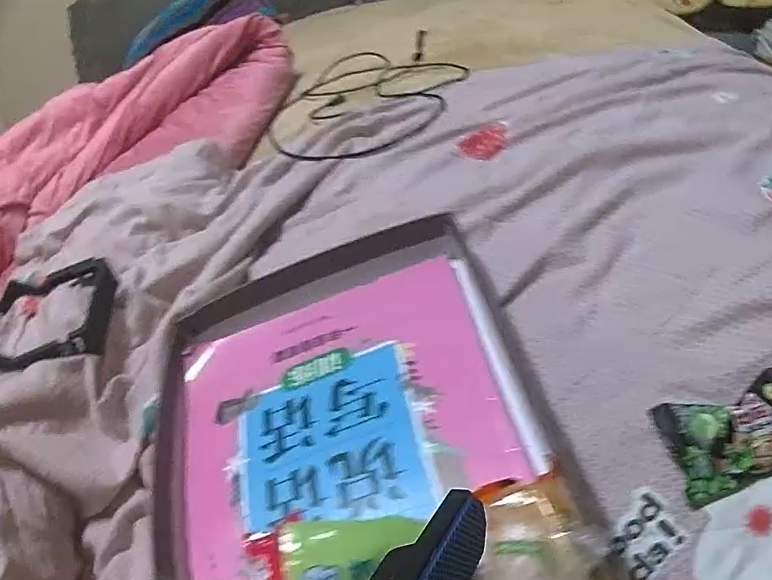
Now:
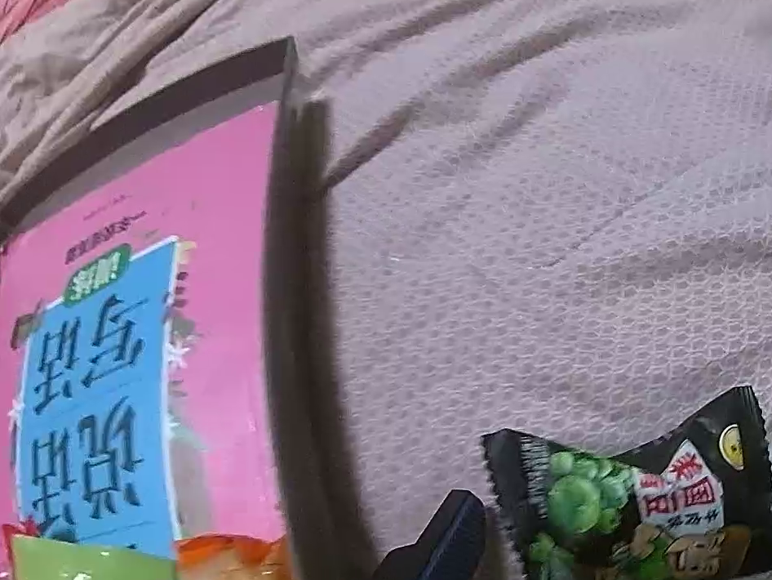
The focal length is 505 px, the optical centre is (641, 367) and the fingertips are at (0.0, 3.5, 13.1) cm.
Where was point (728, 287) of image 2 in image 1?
[751, 328]
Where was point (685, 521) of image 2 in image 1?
[757, 427]
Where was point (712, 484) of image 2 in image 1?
[766, 407]
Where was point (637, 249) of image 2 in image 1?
[701, 317]
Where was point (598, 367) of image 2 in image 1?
[697, 375]
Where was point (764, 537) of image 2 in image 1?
out of view
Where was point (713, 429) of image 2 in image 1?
[760, 386]
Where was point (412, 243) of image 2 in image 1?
[573, 332]
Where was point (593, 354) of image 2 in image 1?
[693, 370]
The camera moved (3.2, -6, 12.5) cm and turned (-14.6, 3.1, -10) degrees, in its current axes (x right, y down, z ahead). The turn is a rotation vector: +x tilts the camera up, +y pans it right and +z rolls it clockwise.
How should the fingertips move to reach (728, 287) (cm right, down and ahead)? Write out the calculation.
Same point in image 1: (751, 328)
Lens distortion: small
Without the rotation = (751, 328) rotated by (14.6, -3.1, 10) degrees = (744, 213)
Shift in y = 213 − 287 = -74 px
Pixels from centre = 213 − 367 = -154 px
Depth = (focal length × move down − pixels from centre × move ahead) / shift = (505 × (-6) − (-154) × 12.5) / (-74) = (-3030 − (-1925)) / (-74) = -1105 / (-74) = 14.9 cm
Right of the camera = (x − centre x) × depth / focal length = (728 − 641) × 14.9 / 505 = 2.6 cm
Down from the camera = (y − centre y) × depth / focal length = (287 − 367) × 14.9 / 505 = -2.4 cm
From the fingertips = (right, down, depth) − fingertips = (2.6, -2.4, 14.9) − (0.0, 3.5, 13.1) = (2.6, -5.9, 1.8) cm
Between the fingers? no
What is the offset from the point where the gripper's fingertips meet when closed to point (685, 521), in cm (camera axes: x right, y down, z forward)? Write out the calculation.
Same point in image 1: (757, 427)
Lens distortion: small
Without the rotation = (757, 427) rotated by (14.6, -3.1, 10) degrees = (728, 315)
Shift in y = 315 − 521 = -206 px
Pixels from centre = 315 − 367 = -52 px
Depth = (focal length × move down − pixels from centre × move ahead) / shift = (505 × (-6) − (-52) × 12.5) / (-206) = (-3030 − (-650)) / (-206) = -2380 / (-206) = 11.6 cm
Right of the camera ≈ 1.0 cm
Down from the camera ≈ 3.7 cm
From the fingertips = (right, down, depth) − fingertips = (1.0, 3.7, 11.6) − (0.0, 3.5, 13.1) = (1.0, 0.2, -1.5) cm
Between the fingers? yes
